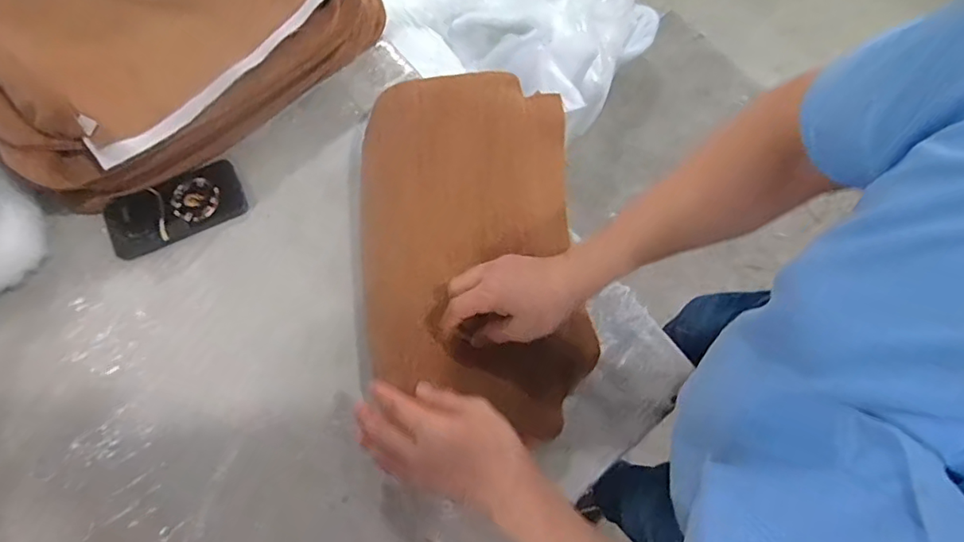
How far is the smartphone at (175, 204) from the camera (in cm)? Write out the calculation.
Edge pixels: (109, 235), (242, 185)
Physical size parallel to the image plane ~ 18.1 cm
Size in pixels = sqrt((242 - 109)**2 + (235 - 185)**2) = 142 px
Focal length ~ 540 px
Distance from the camera = focal length * physical size / size in pixels = 540 * 18.1 / 142 = 68.8 cm
